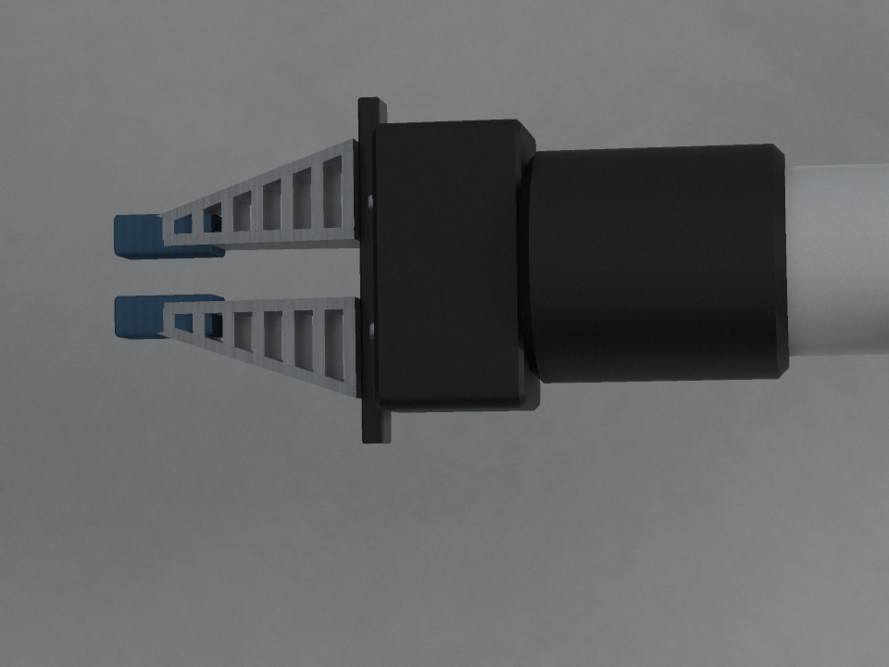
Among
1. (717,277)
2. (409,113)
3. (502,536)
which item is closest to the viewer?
(717,277)

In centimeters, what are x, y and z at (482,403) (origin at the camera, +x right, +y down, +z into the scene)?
(1.0, 1.8, 64.7)

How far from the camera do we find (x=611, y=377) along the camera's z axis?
654 mm

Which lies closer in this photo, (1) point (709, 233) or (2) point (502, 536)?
(1) point (709, 233)

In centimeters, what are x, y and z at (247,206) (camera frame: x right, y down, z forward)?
(-5.5, -3.5, 68.6)

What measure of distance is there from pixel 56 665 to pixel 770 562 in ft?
0.787

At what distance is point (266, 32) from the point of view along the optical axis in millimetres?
946

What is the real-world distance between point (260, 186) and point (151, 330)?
4.9cm

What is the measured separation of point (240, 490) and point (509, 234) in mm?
231

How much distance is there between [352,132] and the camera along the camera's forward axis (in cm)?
92.1

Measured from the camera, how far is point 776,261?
0.627 meters

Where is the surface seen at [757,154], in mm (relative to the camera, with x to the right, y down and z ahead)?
(82, -47, 643)

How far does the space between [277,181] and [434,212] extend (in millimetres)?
47

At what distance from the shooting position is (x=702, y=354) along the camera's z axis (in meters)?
0.640

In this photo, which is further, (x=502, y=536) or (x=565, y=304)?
(x=502, y=536)

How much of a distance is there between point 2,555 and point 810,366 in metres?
0.287

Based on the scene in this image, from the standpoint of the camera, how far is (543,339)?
2.104 feet

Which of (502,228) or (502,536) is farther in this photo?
(502,536)

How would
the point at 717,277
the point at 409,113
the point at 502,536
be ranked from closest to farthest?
1. the point at 717,277
2. the point at 502,536
3. the point at 409,113

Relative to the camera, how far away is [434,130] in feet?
2.138

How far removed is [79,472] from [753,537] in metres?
0.231

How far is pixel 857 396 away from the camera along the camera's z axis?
86.1 centimetres

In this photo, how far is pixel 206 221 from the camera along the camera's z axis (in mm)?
671
